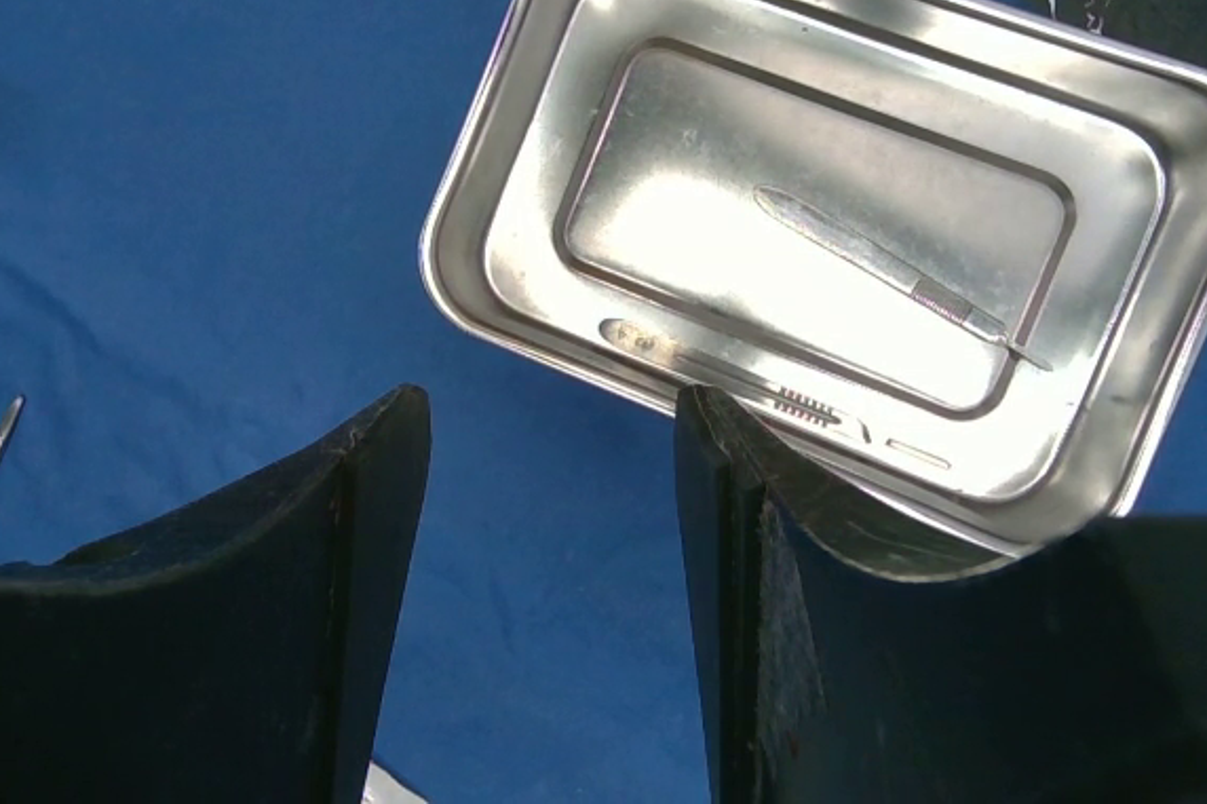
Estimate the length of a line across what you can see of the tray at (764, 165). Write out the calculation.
Actual size ~ 23.7 cm
Edges: (485, 71), (1197, 348)
Apparent size = sqrt((1197 - 485)**2 + (348 - 71)**2) = 764 px
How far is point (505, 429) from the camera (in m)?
0.320
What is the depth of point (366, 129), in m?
0.331
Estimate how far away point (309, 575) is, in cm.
8.1
